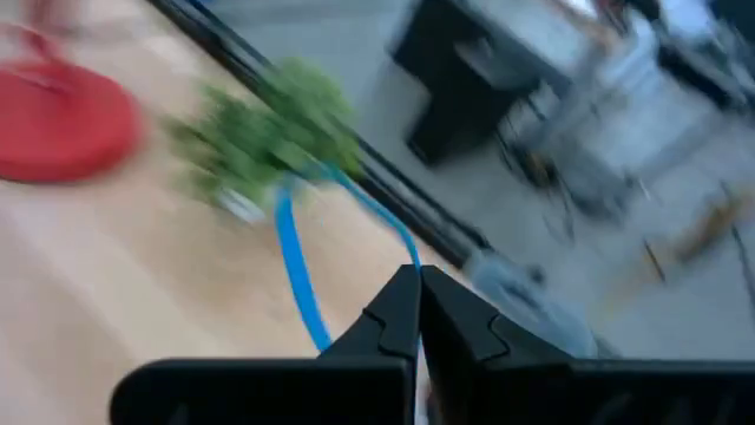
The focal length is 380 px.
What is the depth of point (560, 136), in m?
2.917
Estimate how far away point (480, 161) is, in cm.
236.2
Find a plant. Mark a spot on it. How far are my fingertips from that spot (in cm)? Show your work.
Where the fingertips would meet: at (416, 279), depth: about 10.9 cm
Plant: at (253, 142), depth: about 27.7 cm
Ahead = object depth - fingertip depth = 27.7 - 10.9 = 16.8 cm
Right of the fingertips: about -10.3 cm
Down from the fingertips: about -7.1 cm
Straight-line distance = sqrt(ahead^2 + right^2 + down^2) = sqrt(16.8^2 + (-10.3)^2 + (-7.1)^2) = 20.9 cm
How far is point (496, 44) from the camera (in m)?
2.225
